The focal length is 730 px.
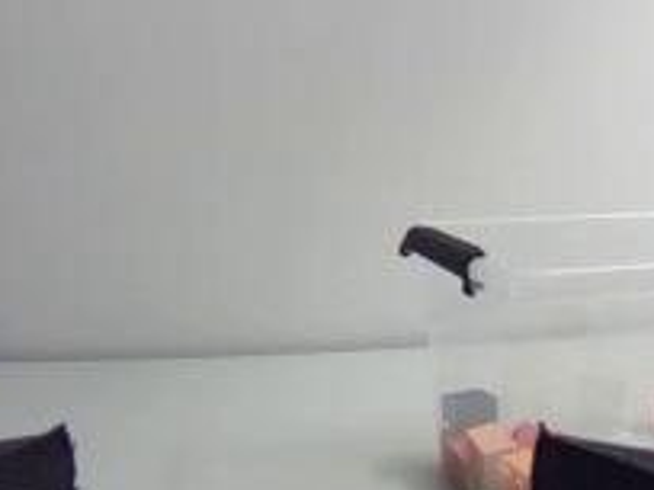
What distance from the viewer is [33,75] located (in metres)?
0.742

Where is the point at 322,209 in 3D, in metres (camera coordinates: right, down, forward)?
(-0.005, -0.039, 0.793)

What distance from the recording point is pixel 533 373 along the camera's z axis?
36.4 cm

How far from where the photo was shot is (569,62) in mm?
786

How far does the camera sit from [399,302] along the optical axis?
2.679 feet

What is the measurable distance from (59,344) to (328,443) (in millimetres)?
387

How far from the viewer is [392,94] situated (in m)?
0.778

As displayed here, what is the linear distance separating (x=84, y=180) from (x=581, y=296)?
1.927 ft

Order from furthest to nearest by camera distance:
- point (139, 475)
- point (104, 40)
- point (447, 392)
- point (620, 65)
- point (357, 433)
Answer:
point (620, 65), point (104, 40), point (357, 433), point (139, 475), point (447, 392)

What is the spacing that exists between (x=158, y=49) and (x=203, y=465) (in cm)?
44.7

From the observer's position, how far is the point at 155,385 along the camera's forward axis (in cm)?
70.2

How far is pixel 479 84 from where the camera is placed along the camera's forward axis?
78.3 centimetres

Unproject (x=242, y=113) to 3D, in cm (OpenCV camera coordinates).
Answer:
(-9.1, -14.2, 76.9)

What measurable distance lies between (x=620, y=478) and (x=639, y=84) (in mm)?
816

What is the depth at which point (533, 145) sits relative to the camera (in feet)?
2.623

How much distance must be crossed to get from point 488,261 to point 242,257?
0.462 metres

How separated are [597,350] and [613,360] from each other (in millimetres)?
13

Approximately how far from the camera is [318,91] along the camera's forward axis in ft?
2.531

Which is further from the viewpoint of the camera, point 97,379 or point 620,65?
point 620,65

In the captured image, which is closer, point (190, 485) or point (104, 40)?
point (190, 485)

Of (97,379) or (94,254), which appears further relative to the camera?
(94,254)

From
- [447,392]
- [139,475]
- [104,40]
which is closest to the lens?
[447,392]

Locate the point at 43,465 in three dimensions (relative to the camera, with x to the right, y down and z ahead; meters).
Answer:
(-0.041, 0.032, 0.097)
